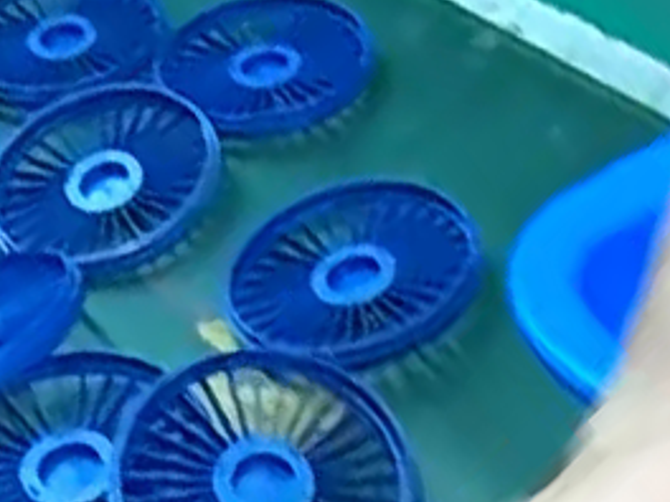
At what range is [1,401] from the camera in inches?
18.23

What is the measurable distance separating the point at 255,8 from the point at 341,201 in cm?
13.0

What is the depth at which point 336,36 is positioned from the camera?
0.586 meters

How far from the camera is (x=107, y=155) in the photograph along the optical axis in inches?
21.48

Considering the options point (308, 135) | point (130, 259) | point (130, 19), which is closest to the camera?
point (130, 259)

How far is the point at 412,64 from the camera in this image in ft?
1.890

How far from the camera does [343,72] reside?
57.4 centimetres

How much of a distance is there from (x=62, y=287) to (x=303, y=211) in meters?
0.096

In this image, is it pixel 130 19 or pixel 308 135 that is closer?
pixel 308 135

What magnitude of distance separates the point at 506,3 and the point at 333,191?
15.0 centimetres

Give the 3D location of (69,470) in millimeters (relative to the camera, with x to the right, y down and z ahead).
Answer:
(-82, 68, 450)

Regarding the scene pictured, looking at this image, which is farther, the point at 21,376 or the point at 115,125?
the point at 115,125

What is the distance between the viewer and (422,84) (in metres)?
0.574

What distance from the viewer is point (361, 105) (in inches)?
22.46

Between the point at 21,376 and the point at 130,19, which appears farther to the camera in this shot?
the point at 130,19

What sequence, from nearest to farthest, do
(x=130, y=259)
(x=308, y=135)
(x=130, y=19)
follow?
(x=130, y=259) < (x=308, y=135) < (x=130, y=19)

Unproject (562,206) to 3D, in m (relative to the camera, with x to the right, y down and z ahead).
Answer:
(0.056, -0.011, 0.351)

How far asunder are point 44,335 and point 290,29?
20.7 centimetres

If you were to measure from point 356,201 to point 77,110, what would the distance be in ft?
0.395

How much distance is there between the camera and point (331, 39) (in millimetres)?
589

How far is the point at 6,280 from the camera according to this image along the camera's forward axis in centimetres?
50.7

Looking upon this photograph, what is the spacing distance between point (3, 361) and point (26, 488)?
0.041 metres

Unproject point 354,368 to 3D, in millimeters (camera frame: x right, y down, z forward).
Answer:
(6, 38, 462)
